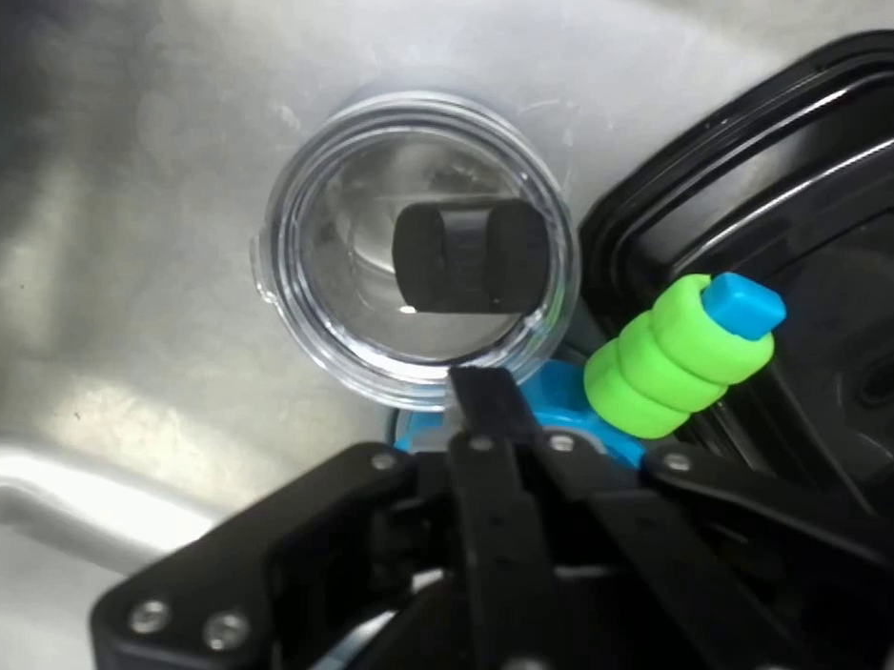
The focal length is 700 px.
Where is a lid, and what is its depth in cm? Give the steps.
Location: (412, 237)
Endpoints: (325, 125), (506, 366)
Size in pixels = sqrt((506 - 325)^2 + (366 - 125)^2) = 301 px
Real size: about 9.1 cm
Distance = focal length * real size / size in pixels = 700 * 9.1 / 301 = 21.2 cm
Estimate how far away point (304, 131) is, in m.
0.302
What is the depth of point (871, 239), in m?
0.240
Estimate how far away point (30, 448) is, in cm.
36.0
